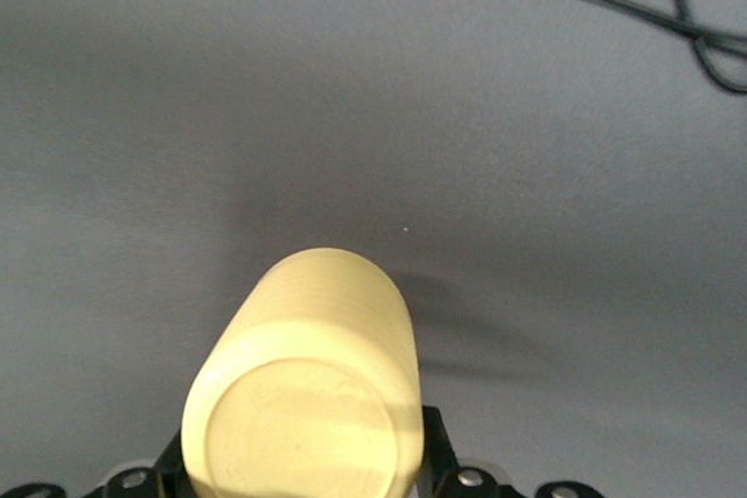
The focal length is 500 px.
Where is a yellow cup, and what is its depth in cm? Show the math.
Position in the image: (303, 417)
Edge pixels: (215, 345), (417, 470)
Apparent size = sqrt((417 - 215)^2 + (470 - 345)^2) = 238 px
True size: about 5.8 cm
Distance from the camera = focal length * true size / apparent size = 500 * 5.8 / 238 = 12.2 cm
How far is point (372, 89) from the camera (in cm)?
23.7
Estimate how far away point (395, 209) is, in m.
0.240
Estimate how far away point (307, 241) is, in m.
0.242
